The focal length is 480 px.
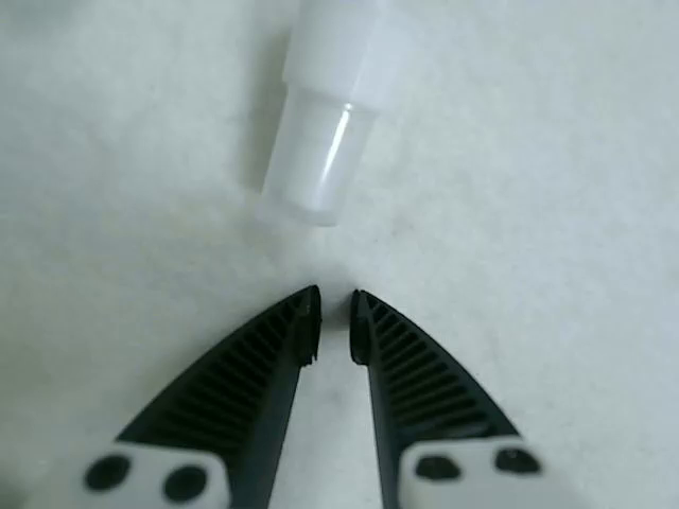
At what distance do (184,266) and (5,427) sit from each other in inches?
2.59

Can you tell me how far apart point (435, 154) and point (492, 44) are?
0.03 metres

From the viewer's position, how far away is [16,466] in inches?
5.21

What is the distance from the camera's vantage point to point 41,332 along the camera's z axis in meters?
0.13

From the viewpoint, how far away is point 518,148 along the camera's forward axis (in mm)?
142

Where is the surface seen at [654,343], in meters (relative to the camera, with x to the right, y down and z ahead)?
(0.109, 0.032, 0.172)

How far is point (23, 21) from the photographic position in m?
0.11

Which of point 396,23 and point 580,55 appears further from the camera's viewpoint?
point 580,55

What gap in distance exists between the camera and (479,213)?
5.69 inches

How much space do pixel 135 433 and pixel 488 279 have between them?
0.11 meters

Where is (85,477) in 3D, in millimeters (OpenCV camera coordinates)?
(-40, 33, 72)

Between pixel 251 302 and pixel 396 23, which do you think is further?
pixel 251 302

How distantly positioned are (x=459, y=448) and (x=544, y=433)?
0.367 feet

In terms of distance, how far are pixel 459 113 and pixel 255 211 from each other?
2.46 inches

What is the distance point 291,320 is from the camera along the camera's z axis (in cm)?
12.2

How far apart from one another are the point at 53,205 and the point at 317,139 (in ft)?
0.23

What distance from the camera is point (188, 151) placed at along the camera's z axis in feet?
0.40

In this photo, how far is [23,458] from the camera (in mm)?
132

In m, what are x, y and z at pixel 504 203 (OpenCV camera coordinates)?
(0.047, -0.016, 0.145)

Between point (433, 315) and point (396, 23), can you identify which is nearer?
point (396, 23)

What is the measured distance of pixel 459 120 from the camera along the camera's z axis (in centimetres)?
13.3
